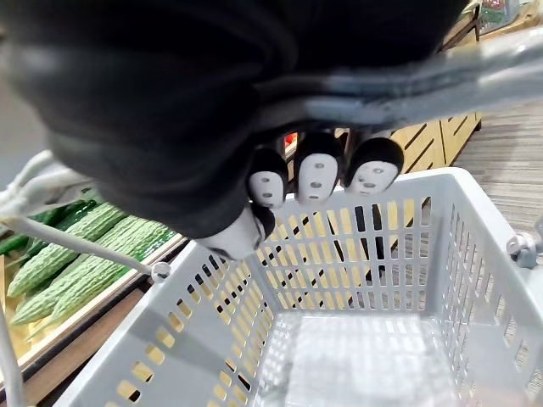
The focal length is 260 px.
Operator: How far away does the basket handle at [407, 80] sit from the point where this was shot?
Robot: It's about 60 millimeters away.
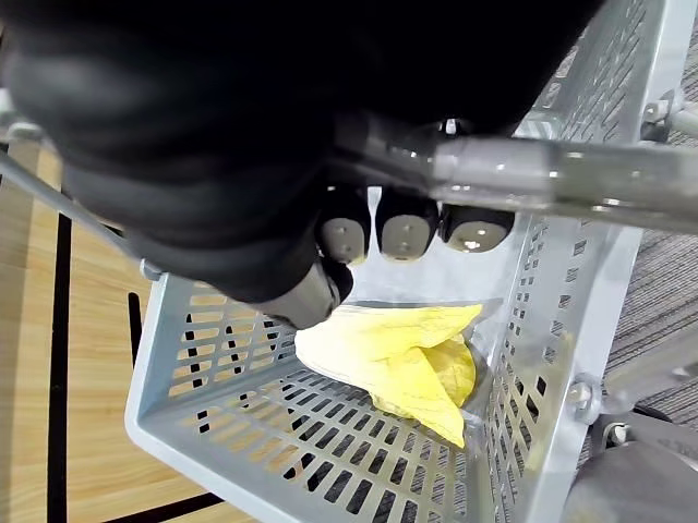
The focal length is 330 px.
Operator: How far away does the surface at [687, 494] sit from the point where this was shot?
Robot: It's about 143 millimeters away.
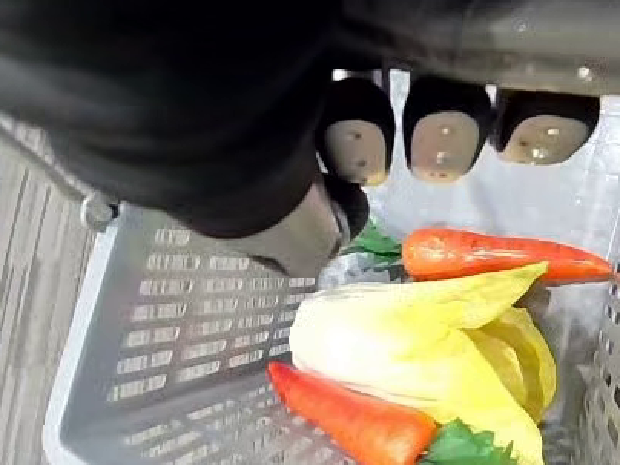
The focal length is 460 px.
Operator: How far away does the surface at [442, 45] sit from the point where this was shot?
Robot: It's about 63 millimeters away.
